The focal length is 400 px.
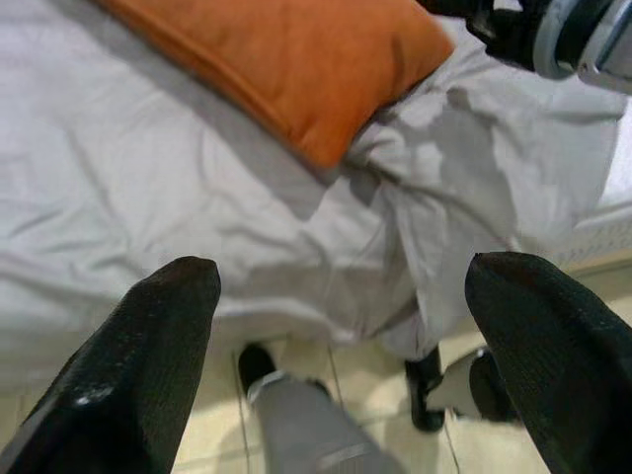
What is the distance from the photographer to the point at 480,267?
0.10 m

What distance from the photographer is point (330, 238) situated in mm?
389

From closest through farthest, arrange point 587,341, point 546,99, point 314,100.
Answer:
point 587,341
point 314,100
point 546,99

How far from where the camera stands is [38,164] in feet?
1.16

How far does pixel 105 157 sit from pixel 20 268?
11.8cm

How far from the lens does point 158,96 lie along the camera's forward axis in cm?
39.2

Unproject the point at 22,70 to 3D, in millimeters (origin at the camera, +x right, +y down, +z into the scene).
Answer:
(-279, -159, 378)

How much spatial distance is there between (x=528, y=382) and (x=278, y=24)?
1.056ft

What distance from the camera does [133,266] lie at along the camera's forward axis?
1.171 ft

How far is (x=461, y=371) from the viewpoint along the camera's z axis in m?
0.55

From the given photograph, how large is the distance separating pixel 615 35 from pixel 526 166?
0.15 metres

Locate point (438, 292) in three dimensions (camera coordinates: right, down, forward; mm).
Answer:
(124, 56, 405)

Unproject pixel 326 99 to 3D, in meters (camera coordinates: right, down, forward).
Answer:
(0.008, -0.115, 0.332)

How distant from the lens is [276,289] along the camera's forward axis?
40.7 centimetres

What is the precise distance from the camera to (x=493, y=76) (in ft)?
1.38

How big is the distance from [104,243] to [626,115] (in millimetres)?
534

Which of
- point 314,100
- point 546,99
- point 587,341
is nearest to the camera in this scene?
point 587,341

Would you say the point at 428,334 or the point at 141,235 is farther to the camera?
the point at 428,334

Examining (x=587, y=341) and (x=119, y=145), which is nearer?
(x=587, y=341)

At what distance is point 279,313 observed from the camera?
1.431ft

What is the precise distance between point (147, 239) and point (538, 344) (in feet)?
1.12

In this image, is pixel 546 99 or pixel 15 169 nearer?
pixel 15 169

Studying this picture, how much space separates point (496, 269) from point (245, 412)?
739 mm
